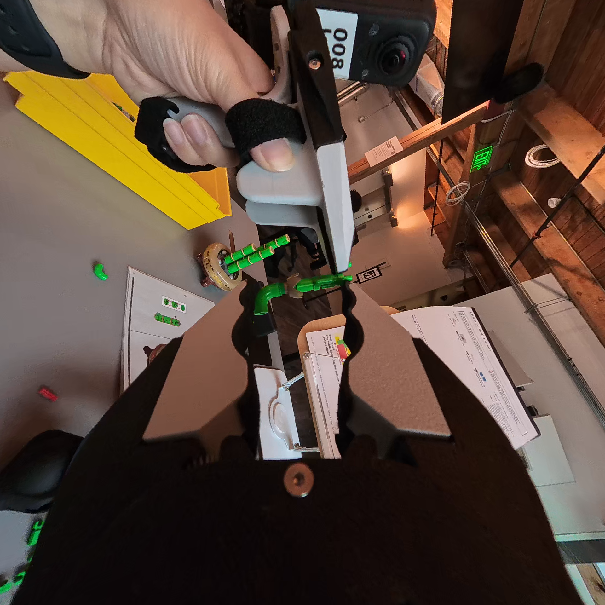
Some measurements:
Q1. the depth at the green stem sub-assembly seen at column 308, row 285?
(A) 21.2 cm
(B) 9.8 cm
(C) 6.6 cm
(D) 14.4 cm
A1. (D) 14.4 cm

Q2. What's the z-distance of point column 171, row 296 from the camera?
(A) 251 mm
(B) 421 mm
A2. (B) 421 mm

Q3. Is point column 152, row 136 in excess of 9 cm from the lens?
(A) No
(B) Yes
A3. (B) Yes

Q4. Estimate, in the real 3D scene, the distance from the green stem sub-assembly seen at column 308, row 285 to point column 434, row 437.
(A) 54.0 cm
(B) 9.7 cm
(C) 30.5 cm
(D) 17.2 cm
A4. (B) 9.7 cm

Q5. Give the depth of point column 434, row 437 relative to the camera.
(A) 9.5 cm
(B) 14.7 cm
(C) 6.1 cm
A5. (C) 6.1 cm

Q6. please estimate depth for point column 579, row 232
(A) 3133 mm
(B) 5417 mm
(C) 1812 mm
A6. (A) 3133 mm

